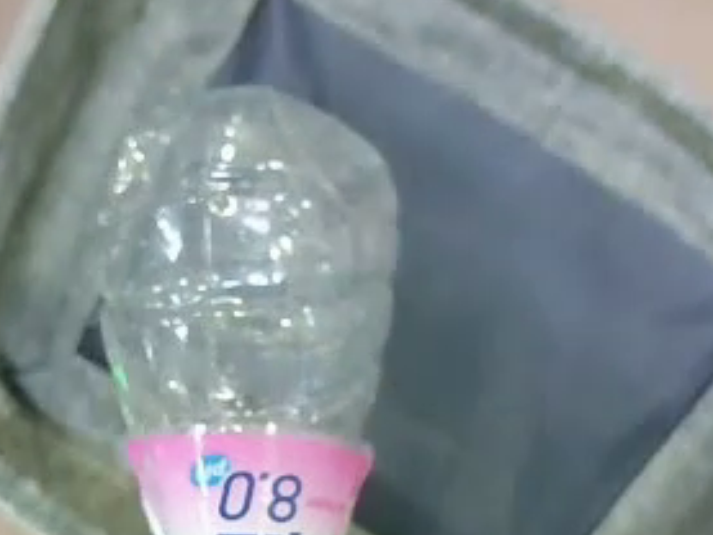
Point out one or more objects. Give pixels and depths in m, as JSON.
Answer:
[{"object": "bottle", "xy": [248, 338], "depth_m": 0.126}]

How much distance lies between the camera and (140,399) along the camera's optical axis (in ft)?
0.416

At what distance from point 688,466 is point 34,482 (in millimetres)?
234

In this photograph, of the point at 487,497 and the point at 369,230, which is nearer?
the point at 369,230

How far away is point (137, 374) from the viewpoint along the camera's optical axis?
0.128 m

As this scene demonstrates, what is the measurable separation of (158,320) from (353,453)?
1.30 inches

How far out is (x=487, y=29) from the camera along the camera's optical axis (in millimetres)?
309

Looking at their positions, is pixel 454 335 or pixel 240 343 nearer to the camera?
pixel 240 343

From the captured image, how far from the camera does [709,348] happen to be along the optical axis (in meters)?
0.321

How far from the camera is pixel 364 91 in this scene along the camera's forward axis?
32.5 centimetres

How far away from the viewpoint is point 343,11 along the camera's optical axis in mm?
319

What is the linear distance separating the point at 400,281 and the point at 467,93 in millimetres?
71

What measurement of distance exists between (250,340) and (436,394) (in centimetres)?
22.2

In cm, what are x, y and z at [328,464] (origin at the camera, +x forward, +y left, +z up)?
(12.5, 0.4, -2.6)

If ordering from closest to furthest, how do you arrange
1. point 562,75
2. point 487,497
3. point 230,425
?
point 230,425 < point 562,75 < point 487,497

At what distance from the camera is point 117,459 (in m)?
0.355

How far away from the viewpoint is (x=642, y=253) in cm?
32.1

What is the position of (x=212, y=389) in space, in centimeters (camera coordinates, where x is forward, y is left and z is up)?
(12.5, 1.9, -1.6)
